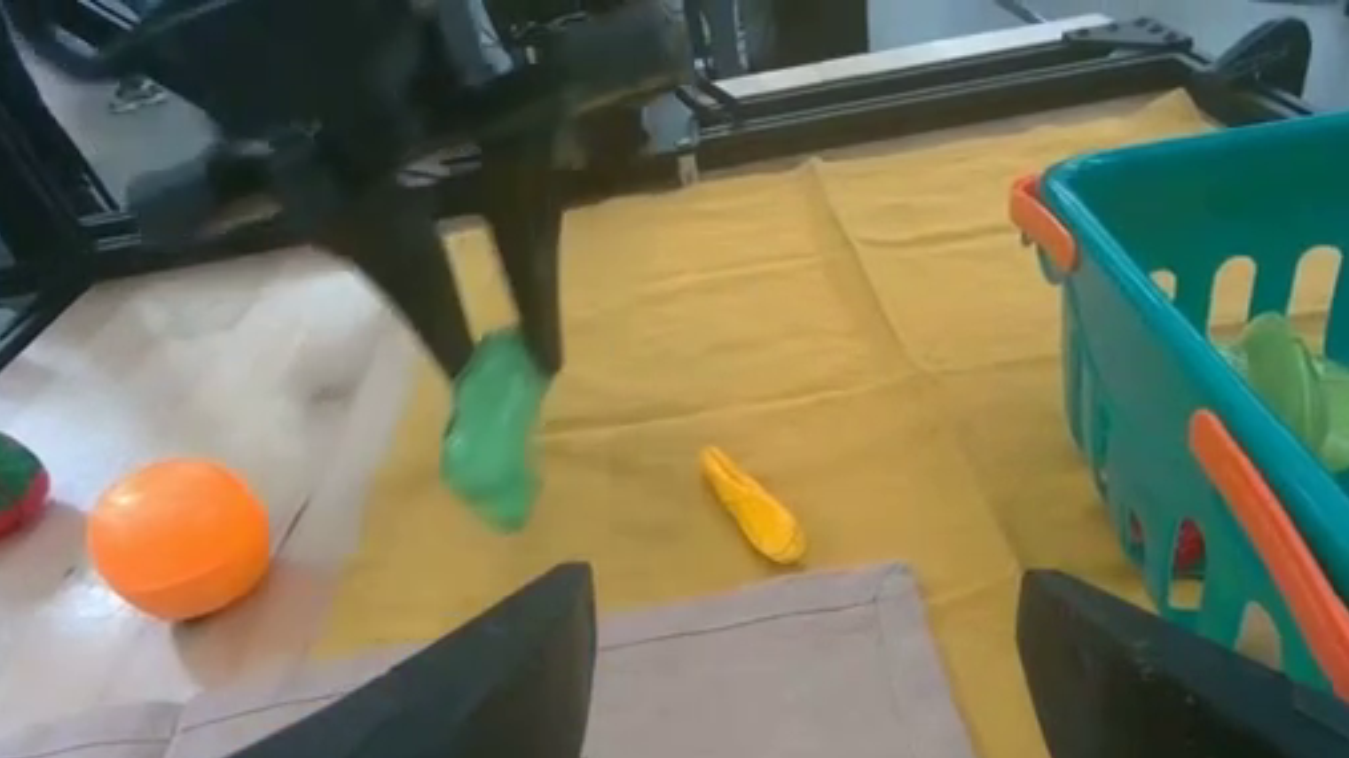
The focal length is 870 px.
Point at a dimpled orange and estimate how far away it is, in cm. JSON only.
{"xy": [179, 522], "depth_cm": 28.1}
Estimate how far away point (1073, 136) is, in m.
0.493
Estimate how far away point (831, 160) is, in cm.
52.3
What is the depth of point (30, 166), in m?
0.518
